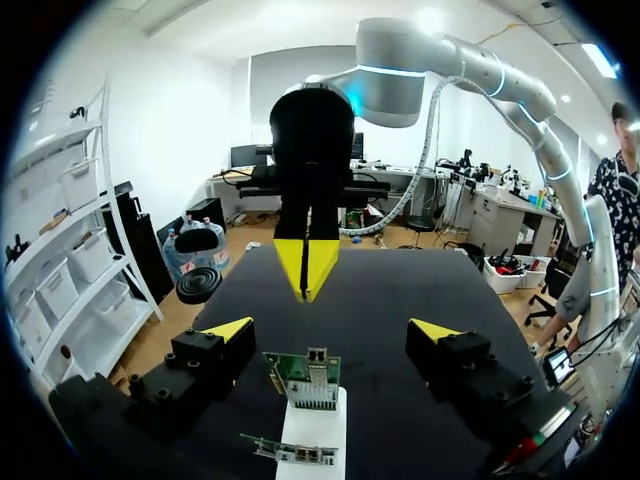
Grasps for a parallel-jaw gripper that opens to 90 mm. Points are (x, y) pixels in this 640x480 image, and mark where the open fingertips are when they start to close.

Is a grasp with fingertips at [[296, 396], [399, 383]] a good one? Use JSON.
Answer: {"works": false, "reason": "misses"}

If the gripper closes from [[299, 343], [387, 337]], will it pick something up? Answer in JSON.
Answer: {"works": false, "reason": "misses"}

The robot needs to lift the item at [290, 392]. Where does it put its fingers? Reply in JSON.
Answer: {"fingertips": [[259, 379], [350, 362]]}

